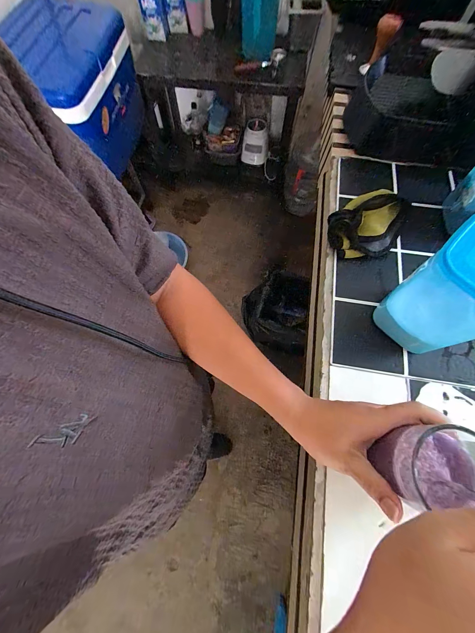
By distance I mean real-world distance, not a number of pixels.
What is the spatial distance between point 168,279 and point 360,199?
321mm

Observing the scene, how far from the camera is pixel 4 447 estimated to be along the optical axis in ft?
0.467

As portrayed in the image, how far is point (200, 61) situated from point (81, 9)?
0.555 m

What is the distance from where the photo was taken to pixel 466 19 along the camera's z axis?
15.23 inches

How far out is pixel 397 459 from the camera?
0.674 ft

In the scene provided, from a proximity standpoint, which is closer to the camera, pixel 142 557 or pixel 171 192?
pixel 142 557

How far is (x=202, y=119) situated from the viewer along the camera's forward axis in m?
1.534

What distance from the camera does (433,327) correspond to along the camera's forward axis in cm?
29.5

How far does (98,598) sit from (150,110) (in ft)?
7.274

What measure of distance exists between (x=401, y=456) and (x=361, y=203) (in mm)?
340

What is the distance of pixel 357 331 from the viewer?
1.190ft

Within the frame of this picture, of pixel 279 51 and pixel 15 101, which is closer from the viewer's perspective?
pixel 15 101

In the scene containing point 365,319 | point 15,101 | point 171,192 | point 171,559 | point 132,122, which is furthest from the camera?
point 171,192

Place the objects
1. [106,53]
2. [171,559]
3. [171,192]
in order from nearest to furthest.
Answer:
1. [106,53]
2. [171,559]
3. [171,192]

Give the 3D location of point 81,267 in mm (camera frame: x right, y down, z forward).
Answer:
(-116, -36, 189)

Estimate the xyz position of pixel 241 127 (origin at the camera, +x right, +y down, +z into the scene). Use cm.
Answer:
(2.1, -113.8, 152.3)

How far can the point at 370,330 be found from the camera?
360 millimetres

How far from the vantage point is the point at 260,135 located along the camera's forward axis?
1.514 metres

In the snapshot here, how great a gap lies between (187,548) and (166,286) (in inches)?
51.48

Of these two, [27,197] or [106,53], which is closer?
[27,197]

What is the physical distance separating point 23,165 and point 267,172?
5.741 feet

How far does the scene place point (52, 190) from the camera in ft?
0.522

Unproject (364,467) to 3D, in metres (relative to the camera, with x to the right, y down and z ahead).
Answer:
(0.112, 0.133, 0.224)
